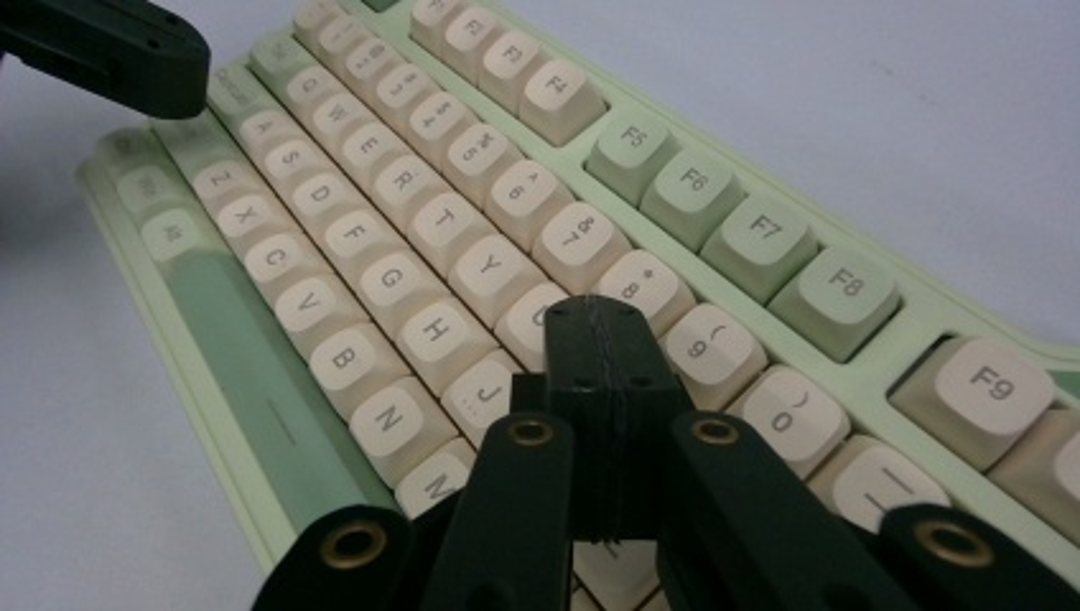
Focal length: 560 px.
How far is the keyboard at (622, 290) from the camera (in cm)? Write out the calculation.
Real size ≈ 20.5 cm
Endpoints: (128, 279), (964, 298)
Size in pixels = √((964 - 128)² + (298 - 279)²) = 836 px
Depth = focal length × real size / size in pixels = 560 × 20.5 / 836 = 13.7 cm
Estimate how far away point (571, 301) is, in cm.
11.8
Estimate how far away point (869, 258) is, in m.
0.11
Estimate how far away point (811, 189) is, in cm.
16.4
